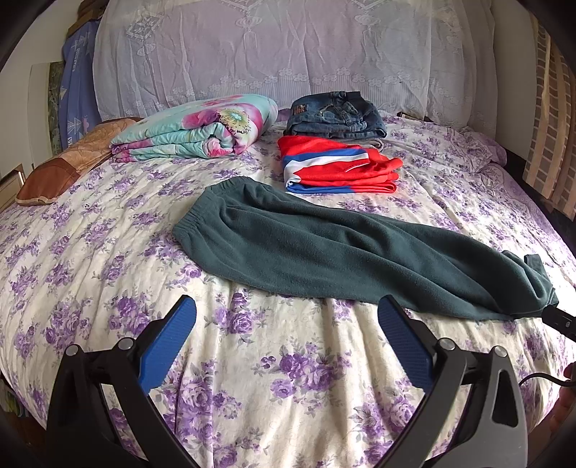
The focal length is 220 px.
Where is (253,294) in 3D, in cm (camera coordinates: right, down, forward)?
(-3.0, 5.4, 19.8)

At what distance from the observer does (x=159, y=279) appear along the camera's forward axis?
17.7cm

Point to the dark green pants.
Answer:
[360, 259]

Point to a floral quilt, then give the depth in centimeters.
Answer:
(194, 126), 43.9 centimeters

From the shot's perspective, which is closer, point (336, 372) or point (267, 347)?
point (336, 372)

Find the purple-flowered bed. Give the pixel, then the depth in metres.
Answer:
[107,252], 0.207 metres

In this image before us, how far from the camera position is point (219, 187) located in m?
0.281

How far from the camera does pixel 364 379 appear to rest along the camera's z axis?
0.414ft

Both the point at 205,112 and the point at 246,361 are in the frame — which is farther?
the point at 205,112

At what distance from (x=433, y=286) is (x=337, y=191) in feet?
0.761

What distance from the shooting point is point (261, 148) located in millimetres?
532

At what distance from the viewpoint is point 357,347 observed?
0.148m

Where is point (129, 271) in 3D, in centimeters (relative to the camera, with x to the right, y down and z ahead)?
(-15.8, 3.6, 18.1)

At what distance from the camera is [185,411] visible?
10.4 centimetres

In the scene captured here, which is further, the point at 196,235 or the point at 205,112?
the point at 205,112

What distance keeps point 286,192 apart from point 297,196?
0.019 m

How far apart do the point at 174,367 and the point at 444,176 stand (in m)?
0.693

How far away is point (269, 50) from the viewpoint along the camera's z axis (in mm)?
601

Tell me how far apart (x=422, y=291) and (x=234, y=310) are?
0.174m

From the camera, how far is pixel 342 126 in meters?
0.440
